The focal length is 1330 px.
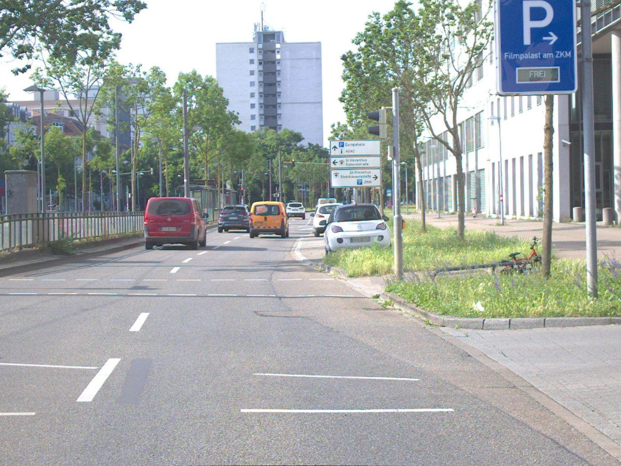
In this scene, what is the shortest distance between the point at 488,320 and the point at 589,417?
665 cm

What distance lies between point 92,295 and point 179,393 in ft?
39.4

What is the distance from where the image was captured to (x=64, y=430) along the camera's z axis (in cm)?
910

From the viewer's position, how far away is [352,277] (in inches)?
1079

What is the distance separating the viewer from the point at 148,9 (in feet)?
107

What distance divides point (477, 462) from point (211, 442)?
1.77 metres

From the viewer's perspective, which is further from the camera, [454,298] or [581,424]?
[454,298]

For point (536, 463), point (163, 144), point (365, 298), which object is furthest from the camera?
point (163, 144)

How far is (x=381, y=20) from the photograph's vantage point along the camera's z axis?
34013 millimetres

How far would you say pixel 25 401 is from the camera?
10473mm

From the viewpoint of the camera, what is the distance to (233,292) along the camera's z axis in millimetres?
23827

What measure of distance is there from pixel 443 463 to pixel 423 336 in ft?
26.6

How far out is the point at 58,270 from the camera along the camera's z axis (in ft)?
101

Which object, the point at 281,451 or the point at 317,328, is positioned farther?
the point at 317,328

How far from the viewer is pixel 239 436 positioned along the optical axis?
8.86 m

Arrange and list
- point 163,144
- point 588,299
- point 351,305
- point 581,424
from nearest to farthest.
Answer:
point 581,424 < point 588,299 < point 351,305 < point 163,144

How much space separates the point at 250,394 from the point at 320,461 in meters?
2.88

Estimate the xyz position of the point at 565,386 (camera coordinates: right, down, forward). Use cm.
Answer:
(219, 131, 1149)

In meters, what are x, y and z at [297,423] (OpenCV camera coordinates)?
(-0.10, 1.36, 9.53)

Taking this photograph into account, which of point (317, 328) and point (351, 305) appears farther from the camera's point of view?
point (351, 305)

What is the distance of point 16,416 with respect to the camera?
9661 mm

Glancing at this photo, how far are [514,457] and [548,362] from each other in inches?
202

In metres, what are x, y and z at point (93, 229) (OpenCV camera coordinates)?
(-7.06, -0.12, 43.10)
